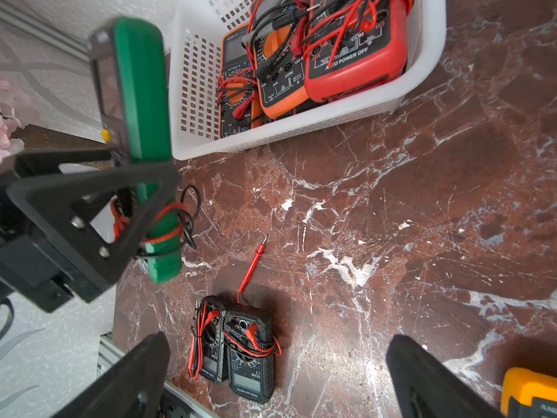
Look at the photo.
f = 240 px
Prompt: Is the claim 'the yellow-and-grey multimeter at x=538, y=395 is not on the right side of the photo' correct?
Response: No

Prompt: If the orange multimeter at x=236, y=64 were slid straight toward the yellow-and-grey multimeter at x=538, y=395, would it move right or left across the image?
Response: Right

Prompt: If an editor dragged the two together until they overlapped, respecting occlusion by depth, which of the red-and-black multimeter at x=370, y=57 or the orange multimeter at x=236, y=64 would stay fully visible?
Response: The red-and-black multimeter

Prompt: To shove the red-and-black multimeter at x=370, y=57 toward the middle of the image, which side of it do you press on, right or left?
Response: Right

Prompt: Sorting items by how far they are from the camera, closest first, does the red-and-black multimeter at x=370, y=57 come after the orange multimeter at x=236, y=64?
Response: No

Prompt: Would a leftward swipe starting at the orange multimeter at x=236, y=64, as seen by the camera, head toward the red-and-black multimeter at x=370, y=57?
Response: No

